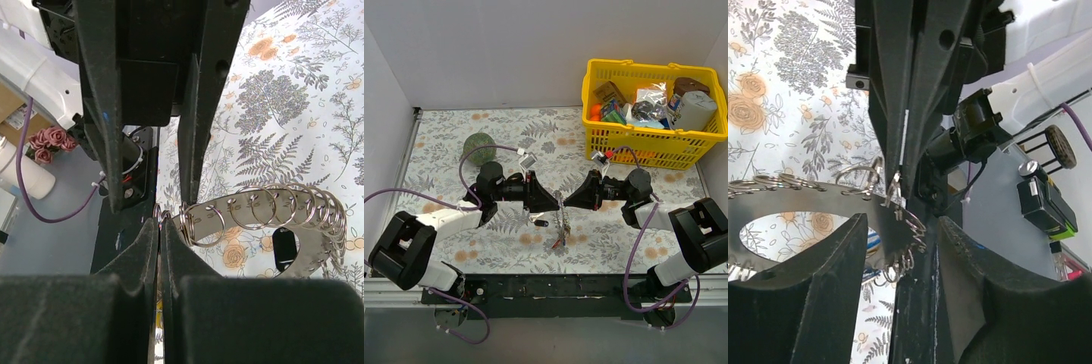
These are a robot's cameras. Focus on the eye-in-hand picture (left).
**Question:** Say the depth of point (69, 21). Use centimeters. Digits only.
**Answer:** 26.4

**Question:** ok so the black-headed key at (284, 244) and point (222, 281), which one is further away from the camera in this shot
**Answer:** black-headed key at (284, 244)

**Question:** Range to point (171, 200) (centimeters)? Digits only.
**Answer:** 44.1

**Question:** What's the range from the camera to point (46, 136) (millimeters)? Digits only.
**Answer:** 798

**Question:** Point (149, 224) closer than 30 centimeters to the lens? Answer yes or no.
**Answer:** yes

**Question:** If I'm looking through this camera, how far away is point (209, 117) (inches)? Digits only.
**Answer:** 6.4

